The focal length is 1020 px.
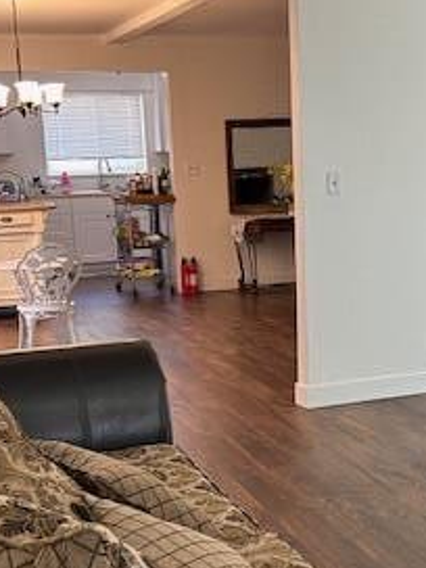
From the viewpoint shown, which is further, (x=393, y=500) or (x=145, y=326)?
(x=145, y=326)

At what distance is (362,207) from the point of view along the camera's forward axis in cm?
531

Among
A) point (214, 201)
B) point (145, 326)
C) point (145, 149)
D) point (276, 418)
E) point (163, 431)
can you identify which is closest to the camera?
point (163, 431)

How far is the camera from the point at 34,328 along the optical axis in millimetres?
7965

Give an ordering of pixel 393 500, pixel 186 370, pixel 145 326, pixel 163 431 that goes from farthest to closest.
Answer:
pixel 145 326, pixel 186 370, pixel 393 500, pixel 163 431

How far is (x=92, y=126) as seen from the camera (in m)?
12.7

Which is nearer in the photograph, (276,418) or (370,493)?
(370,493)

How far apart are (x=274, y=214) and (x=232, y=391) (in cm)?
468

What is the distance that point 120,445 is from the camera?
3.14 meters

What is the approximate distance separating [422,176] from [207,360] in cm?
205

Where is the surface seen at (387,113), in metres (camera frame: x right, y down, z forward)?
(0.90, -0.87, 5.29)

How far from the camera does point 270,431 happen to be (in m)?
4.93

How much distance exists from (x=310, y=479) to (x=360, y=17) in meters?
2.38

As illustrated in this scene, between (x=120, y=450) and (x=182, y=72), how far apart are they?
7347 mm

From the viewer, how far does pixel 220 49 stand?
10084 mm

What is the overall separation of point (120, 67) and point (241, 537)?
839 centimetres

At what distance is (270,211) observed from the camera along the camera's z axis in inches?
405

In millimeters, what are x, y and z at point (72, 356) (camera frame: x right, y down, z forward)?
(-437, 228, 3234)

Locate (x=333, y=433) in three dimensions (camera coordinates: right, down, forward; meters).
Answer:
(0.58, 0.72, 4.85)

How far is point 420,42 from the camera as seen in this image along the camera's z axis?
531 cm

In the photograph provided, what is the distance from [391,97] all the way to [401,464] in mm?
1993

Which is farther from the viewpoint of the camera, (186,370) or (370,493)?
(186,370)

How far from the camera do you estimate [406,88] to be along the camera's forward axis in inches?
209
